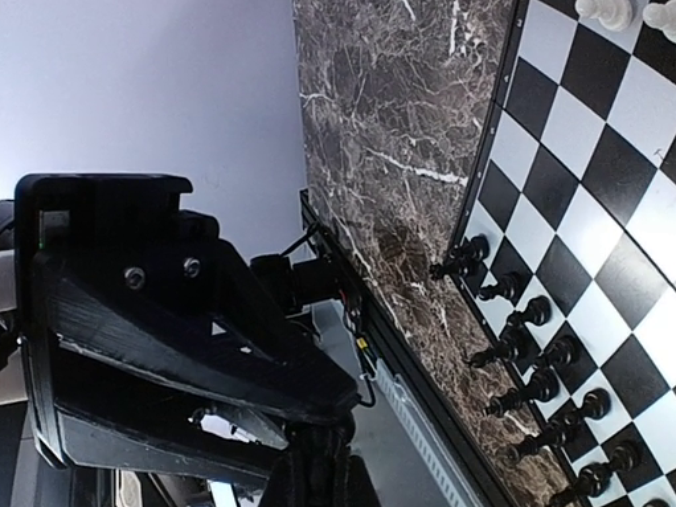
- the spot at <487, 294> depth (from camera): 25.3 centimetres.
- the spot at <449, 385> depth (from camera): 40.0 centimetres.
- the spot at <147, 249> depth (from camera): 13.2 centimetres.
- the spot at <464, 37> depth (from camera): 26.2 centimetres.
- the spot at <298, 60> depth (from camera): 64.2 centimetres.
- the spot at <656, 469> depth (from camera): 15.8 centimetres.
